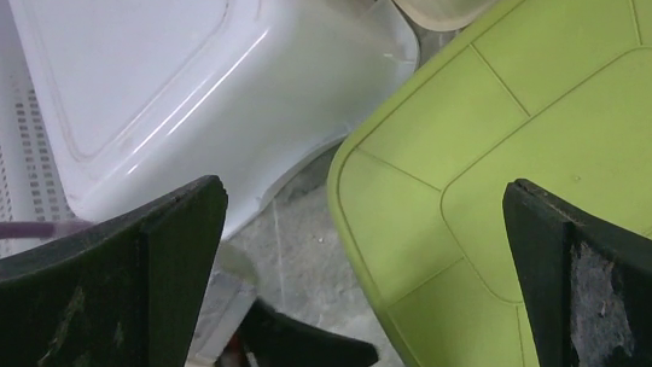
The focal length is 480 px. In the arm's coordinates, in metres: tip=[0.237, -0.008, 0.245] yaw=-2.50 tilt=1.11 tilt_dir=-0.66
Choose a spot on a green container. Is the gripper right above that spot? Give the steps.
Green container: pixel (605, 86)
Going straight down, the gripper lands at: (498, 195)
Gap right in the image: about 0.063 m
Gap up in the image: about 0.061 m
Image right, in the arm's axes = (cos(yaw), sin(yaw)) = (cos(-2.50), sin(-2.50)) = (-0.801, -0.598)
Image up, in the arm's axes = (-sin(yaw), cos(yaw)) = (0.598, -0.801)
Move = gap right * image right + gap up * image up = 0.063 * (-0.801, -0.598) + 0.061 * (0.598, -0.801) = (-0.014, -0.087) m
Goal = tip + move = (0.237, -0.008) + (-0.014, -0.087) = (0.223, -0.095) m
Distance to move = sqrt((-0.014)^2 + (-0.087)^2) = 0.088 m
Lined up (within 0.02 m)? 0.088 >= 0.02, so no
